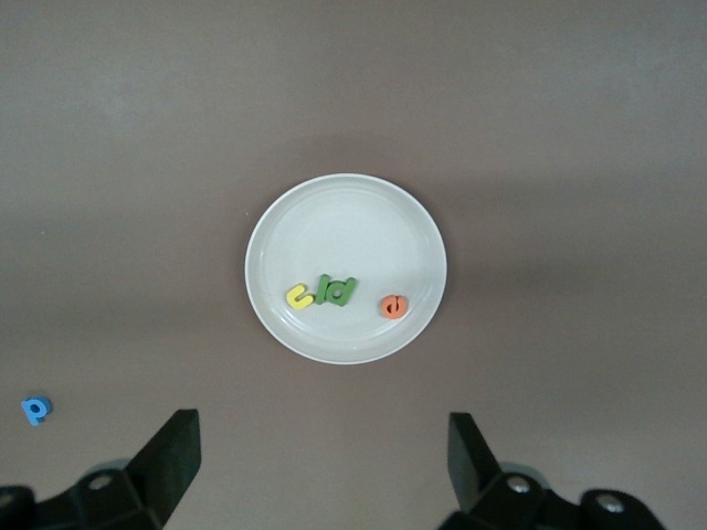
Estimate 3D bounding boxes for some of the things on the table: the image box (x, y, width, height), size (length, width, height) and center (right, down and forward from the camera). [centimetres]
- white plate: [245, 173, 201, 191], [19.3, 19.3, 2.1], [-0.7, 0.7, 43.5] cm

